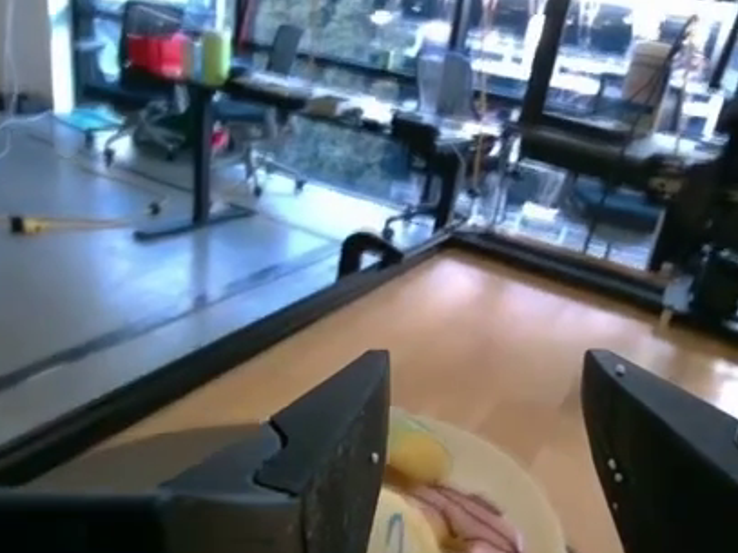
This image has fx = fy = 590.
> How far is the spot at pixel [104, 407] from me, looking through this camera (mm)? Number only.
402
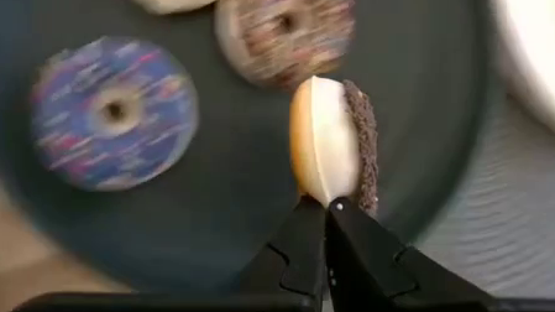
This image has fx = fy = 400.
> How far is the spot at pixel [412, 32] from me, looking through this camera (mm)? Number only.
171
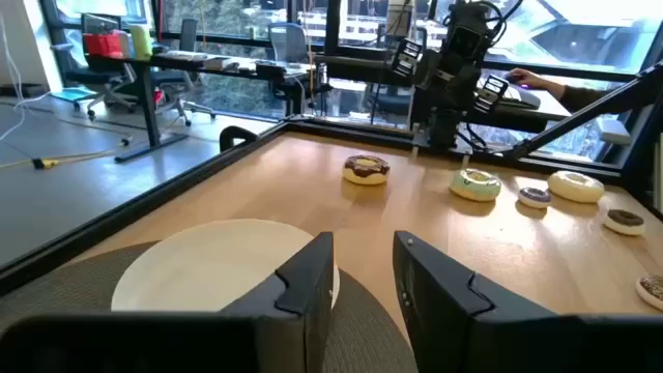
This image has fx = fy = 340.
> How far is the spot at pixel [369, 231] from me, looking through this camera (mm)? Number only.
440
